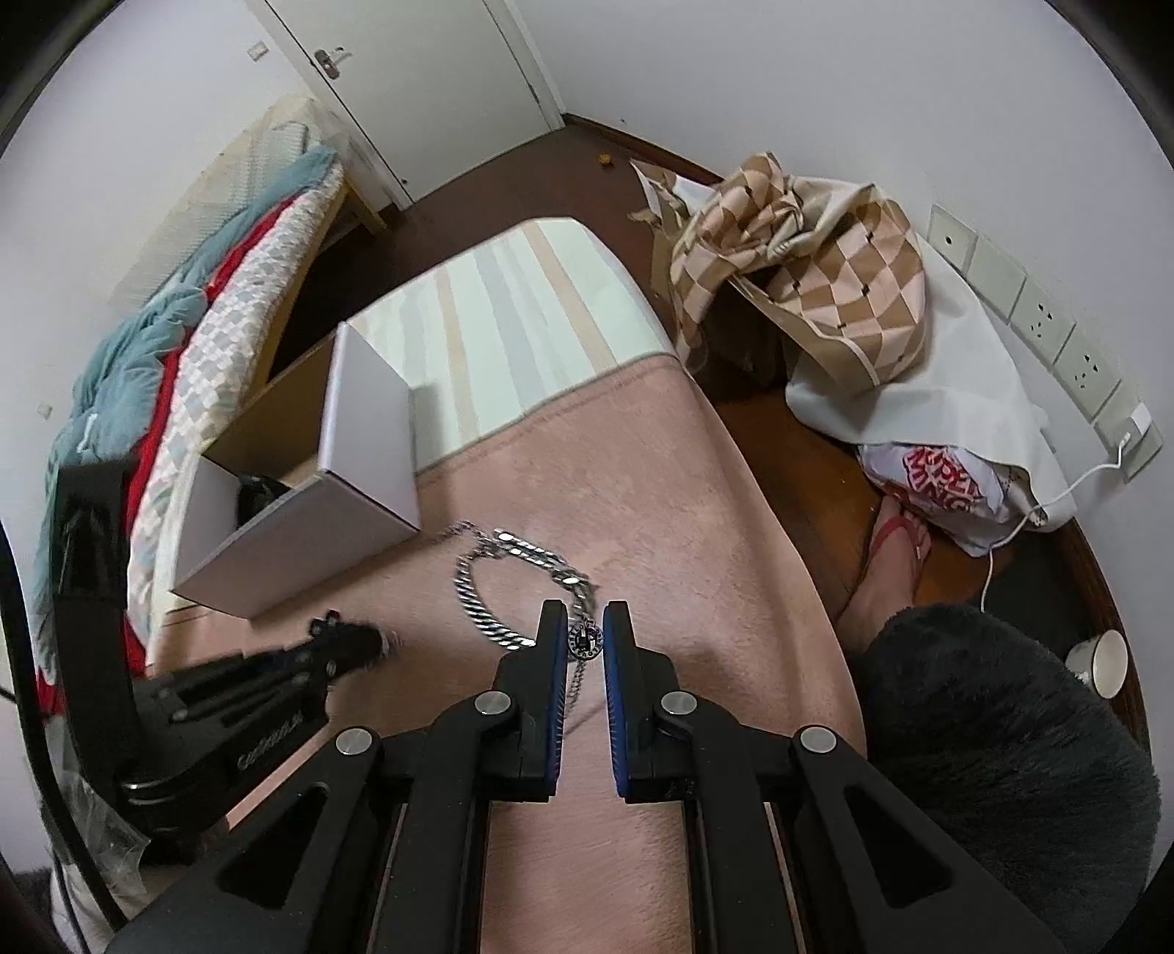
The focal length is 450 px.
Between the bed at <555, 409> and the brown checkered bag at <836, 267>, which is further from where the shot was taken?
brown checkered bag

